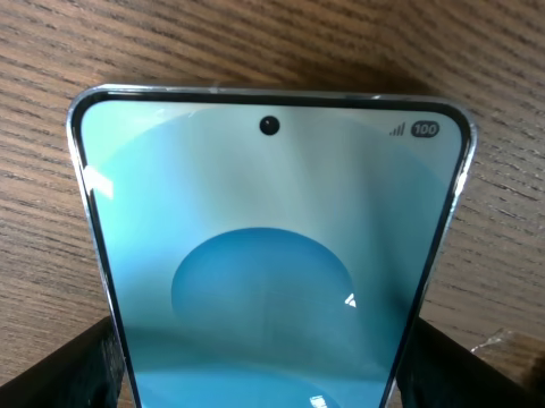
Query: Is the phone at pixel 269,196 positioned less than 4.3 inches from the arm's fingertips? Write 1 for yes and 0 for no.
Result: 1
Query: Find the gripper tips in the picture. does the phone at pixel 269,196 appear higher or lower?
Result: higher
